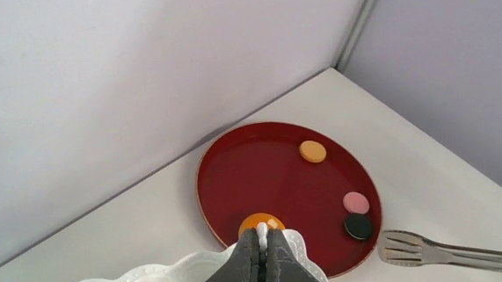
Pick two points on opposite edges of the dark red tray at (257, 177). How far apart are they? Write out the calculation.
True size ≈ 30.4 cm
Opposite edges: (199, 167), (381, 221)
Size in the image = √((381 − 199)² + (221 − 167)²) = 190 px
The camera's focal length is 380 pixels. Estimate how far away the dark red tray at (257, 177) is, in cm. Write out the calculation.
Depth = focal length × true size ÷ size in the image = 380 × 30.4 ÷ 190 = 60.8 cm
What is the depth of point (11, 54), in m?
0.295
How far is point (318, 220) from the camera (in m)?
0.599
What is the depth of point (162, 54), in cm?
42.6
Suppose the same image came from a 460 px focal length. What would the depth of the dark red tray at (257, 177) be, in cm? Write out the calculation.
Depth = focal length × true size ÷ size in the image = 460 × 30.4 ÷ 190 = 73.6 cm
